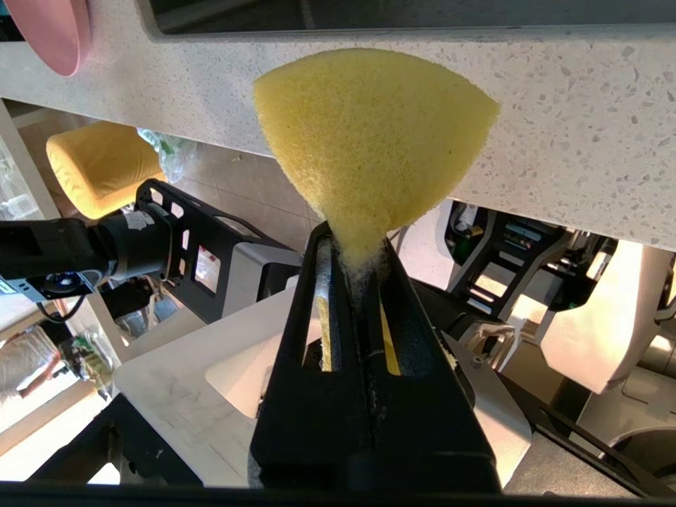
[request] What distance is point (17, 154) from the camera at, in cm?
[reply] Roughly 103 centimetres.
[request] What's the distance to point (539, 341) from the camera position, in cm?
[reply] 105 centimetres from the camera.
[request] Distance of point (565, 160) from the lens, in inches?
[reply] Maybe 10 inches.
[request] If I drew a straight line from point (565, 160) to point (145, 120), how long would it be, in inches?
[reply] I'd say 18 inches.
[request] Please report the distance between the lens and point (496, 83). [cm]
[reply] Its depth is about 25 centimetres.
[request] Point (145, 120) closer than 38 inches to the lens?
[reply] Yes.
